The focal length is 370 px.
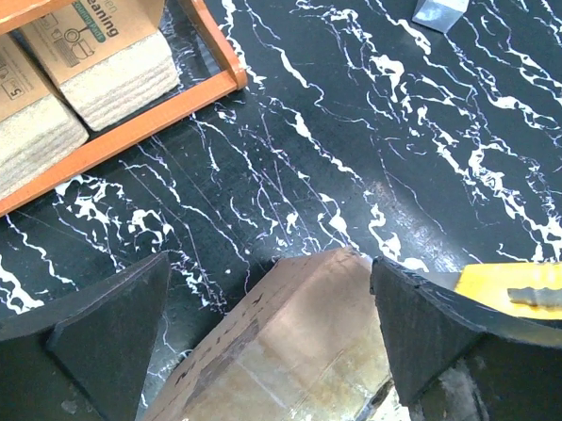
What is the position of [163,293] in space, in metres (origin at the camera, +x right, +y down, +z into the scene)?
(-0.046, 0.032, 0.142)

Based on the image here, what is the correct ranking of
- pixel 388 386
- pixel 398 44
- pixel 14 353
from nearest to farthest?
pixel 14 353 < pixel 388 386 < pixel 398 44

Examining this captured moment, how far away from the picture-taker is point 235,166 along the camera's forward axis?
37.9 centimetres

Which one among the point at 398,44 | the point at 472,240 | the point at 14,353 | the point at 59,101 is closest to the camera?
the point at 14,353

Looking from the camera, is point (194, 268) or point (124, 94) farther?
point (194, 268)

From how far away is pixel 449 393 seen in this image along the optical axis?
0.09 metres

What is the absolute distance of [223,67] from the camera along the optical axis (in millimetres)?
380

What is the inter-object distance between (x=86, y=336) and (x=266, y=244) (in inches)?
11.33

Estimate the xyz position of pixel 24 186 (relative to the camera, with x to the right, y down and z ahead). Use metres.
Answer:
(-0.234, -0.022, 0.329)

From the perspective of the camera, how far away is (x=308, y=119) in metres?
0.40

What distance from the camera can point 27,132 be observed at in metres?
0.29

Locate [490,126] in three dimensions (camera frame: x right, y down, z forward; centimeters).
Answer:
(23.7, -9.5, 41.8)

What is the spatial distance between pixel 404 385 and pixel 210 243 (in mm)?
274

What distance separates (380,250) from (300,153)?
0.13m

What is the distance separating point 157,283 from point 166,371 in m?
0.25

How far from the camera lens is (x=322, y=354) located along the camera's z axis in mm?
147

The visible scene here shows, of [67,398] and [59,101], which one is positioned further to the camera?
[59,101]

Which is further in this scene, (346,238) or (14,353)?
(346,238)

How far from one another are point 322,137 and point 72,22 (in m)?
0.25

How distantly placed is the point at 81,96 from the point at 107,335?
0.28m

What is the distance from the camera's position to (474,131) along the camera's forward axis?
0.41m

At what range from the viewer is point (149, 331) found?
12.5cm

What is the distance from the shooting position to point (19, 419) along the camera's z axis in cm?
6.4
